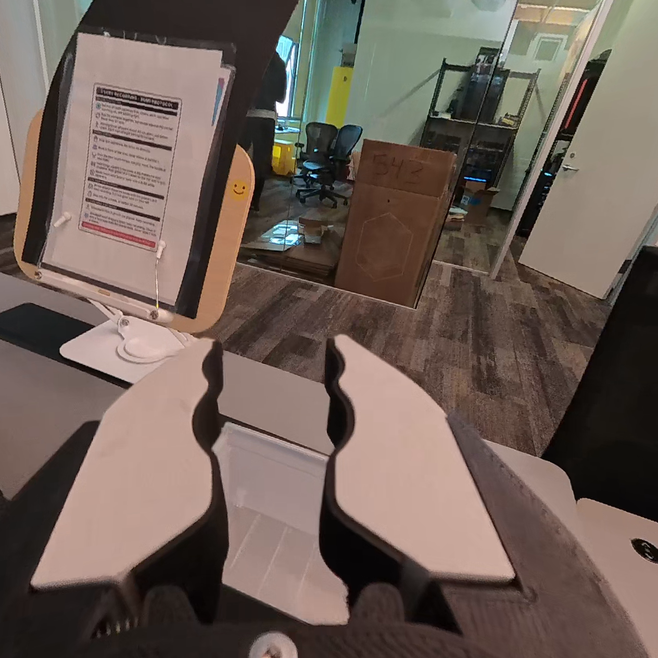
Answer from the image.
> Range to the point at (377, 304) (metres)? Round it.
About 2.95 m.
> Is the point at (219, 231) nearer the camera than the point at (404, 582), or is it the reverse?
The point at (404, 582).
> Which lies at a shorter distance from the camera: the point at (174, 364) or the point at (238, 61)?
The point at (174, 364).
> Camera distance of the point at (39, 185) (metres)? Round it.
About 0.55 m.
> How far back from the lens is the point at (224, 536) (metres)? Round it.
About 0.07 m.
